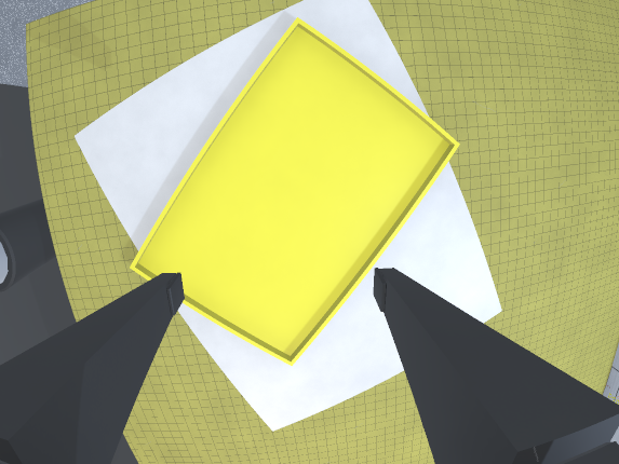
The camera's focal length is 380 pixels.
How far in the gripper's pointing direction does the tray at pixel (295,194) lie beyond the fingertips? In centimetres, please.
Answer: 20.2 centimetres.
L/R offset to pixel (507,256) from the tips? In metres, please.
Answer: Right: 0.264 metres.
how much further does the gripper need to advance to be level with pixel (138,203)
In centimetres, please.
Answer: 19.5 centimetres.
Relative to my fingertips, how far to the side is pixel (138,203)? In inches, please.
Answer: Left: 5.9 inches.
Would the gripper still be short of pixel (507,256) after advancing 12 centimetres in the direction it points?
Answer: Yep.
